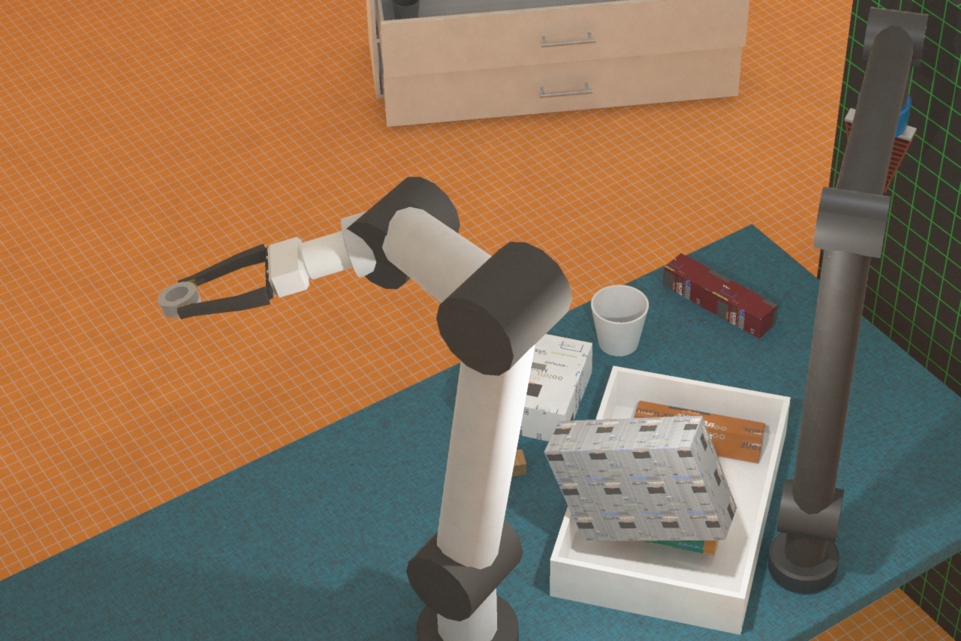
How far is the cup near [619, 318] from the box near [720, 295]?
About 16 centimeters apart.

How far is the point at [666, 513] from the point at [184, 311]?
About 68 centimeters apart.

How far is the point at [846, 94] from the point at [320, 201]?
About 162 centimeters apart.

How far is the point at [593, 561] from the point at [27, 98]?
About 258 centimeters apart.

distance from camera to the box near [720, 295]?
303 centimeters.

